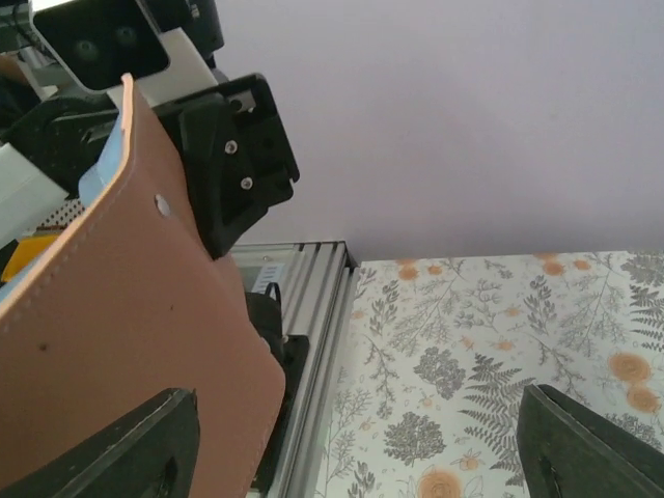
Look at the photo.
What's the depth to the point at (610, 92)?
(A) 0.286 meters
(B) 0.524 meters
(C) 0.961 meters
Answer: (B)
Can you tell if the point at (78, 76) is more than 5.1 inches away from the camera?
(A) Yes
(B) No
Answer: (A)
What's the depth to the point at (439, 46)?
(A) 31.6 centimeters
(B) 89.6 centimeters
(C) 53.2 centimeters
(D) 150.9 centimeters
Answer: (C)
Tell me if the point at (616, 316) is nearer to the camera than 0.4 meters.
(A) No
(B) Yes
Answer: (A)
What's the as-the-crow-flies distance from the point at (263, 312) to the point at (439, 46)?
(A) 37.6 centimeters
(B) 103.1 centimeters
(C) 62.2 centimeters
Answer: (A)
